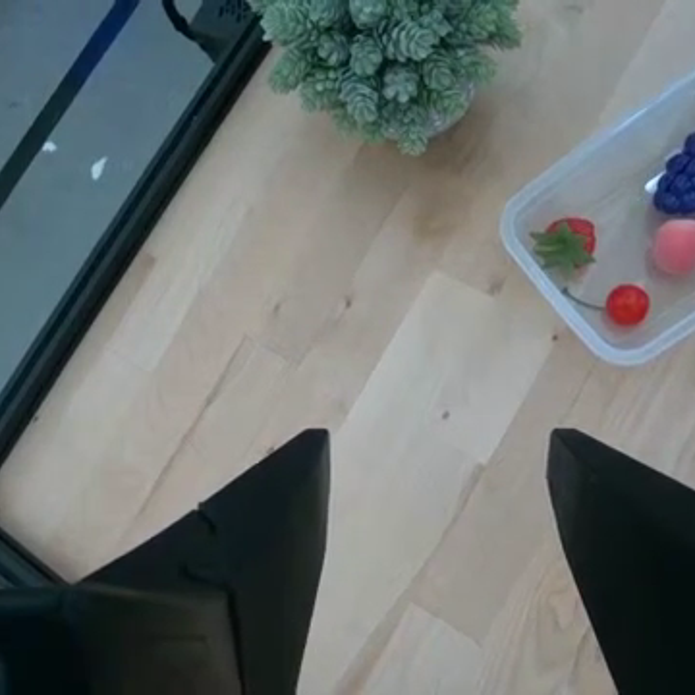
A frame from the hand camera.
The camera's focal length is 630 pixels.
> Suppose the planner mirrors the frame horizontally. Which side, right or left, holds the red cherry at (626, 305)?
left
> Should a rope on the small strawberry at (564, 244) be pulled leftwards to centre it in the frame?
yes
